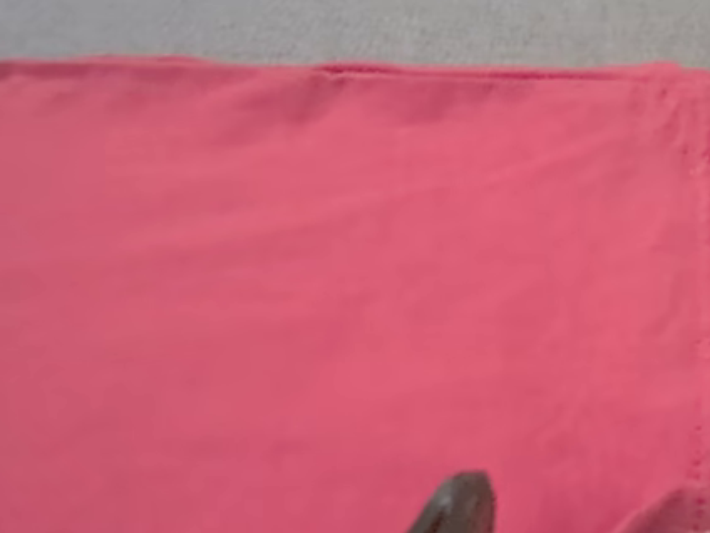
Estimate how far from the lens the spot at <325, 428> is. Answer in inches. Digits only.
=> 6.4
Estimate how far from the lens the spot at <252, 15> is. Answer in inches. Digits only.
=> 10.8
Estimate how far from the lens the spot at <673, 160> is. Answer in inches. Digits only.
=> 7.5
Estimate how far from the lens the spot at <168, 176> is. Answer in inches. Digits only.
=> 8.6
